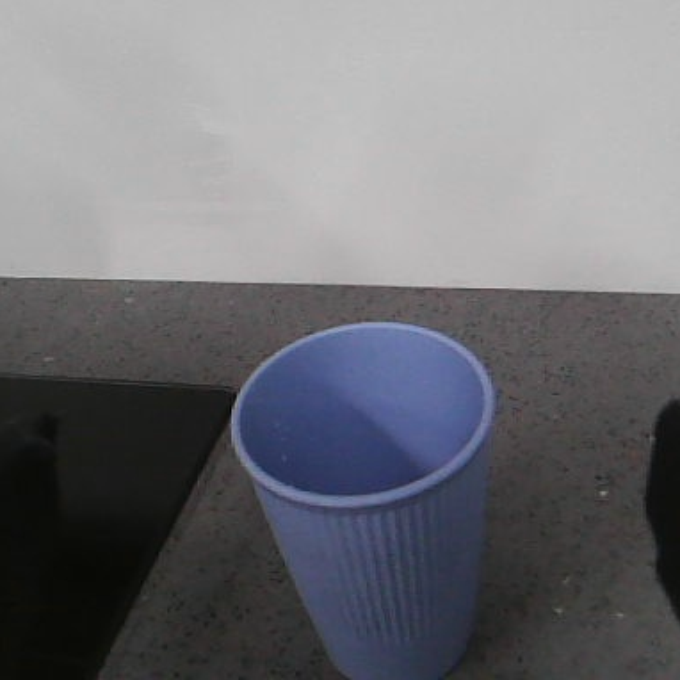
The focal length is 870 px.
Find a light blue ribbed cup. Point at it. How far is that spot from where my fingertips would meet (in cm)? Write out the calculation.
Where the fingertips would meet: pixel (364, 471), depth ≈ 11.7 cm
Light blue ribbed cup: pixel (362, 426), depth ≈ 32.1 cm
Forward = object depth - fingertip depth = 32.1 - 11.7 = 20.4 cm
Right of the fingertips ≈ 0.0 cm
Down from the fingertips ≈ 3.9 cm
Distance = sqrt(forward^2 + right^2 + down^2) = sqrt(20.4^2 + 0.0^2 + 3.9^2) = 20.8 cm
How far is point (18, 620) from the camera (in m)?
0.10
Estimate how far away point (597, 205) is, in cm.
47.2
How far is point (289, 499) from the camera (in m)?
0.25
